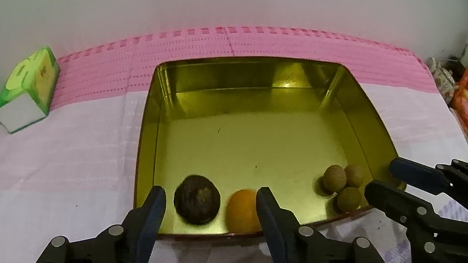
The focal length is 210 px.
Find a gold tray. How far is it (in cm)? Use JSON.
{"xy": [149, 125], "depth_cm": 18.0}
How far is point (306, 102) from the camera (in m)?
0.240
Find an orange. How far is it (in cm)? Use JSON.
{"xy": [242, 210], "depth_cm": 14.6}
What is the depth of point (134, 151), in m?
0.206
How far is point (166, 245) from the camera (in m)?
0.154
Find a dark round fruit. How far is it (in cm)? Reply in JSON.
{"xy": [196, 203], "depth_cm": 14.9}
